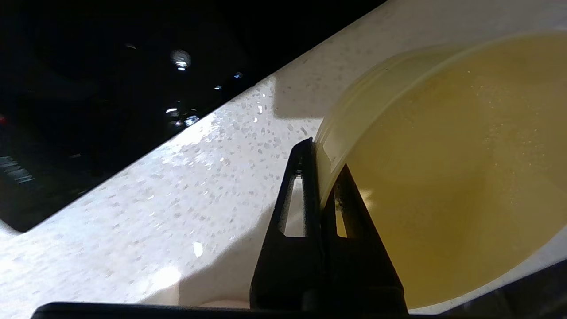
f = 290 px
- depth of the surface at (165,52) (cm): 19.2
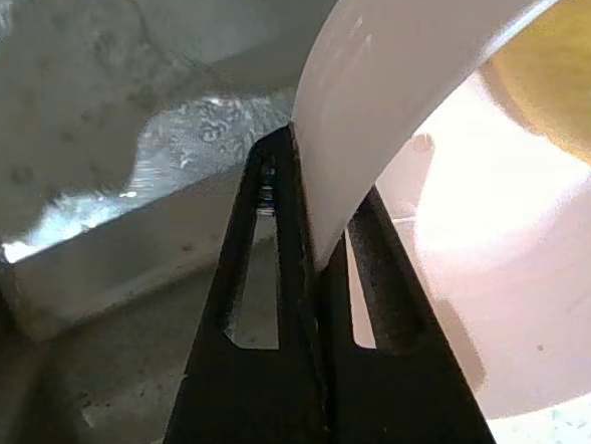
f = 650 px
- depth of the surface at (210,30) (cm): 43.1
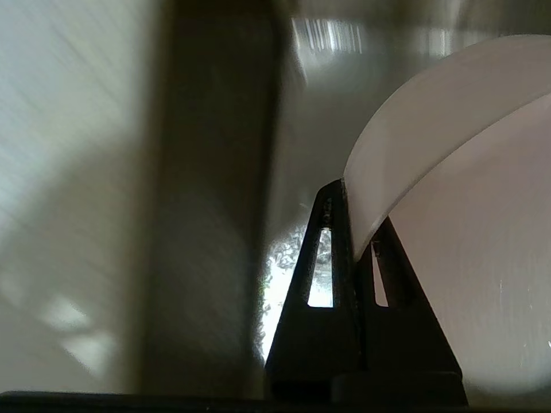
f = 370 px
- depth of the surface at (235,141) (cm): 25.4
